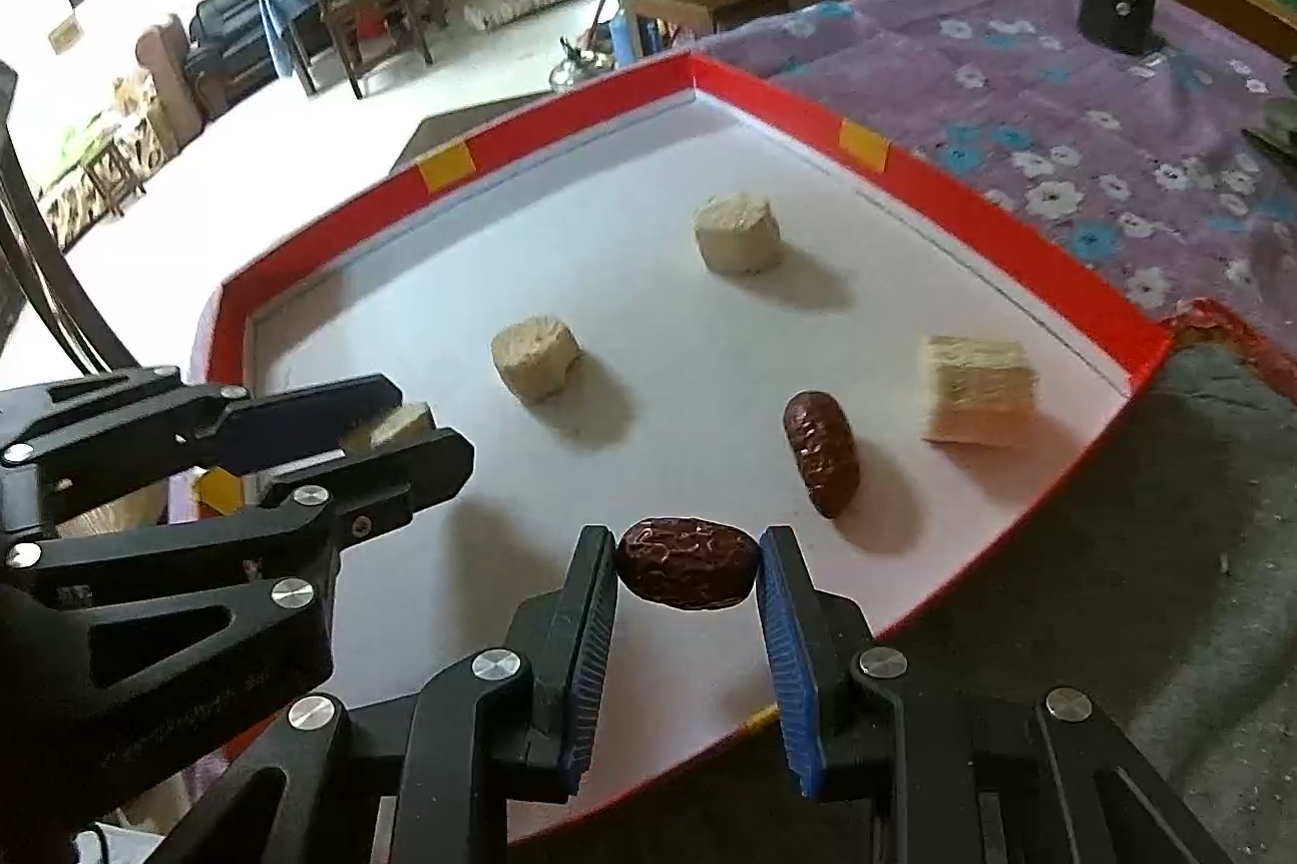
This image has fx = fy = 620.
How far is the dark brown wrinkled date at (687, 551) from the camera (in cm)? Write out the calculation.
True span ~ 1.8 cm
Edges: (687, 518), (687, 608)
Span in the image = 608 - 518 = 90 px
Distance = focal length * true span / span in the image = 620 * 1.8 / 90 = 12.4 cm
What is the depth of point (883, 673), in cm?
7.4
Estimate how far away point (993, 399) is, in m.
0.14
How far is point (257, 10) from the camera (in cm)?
279.3
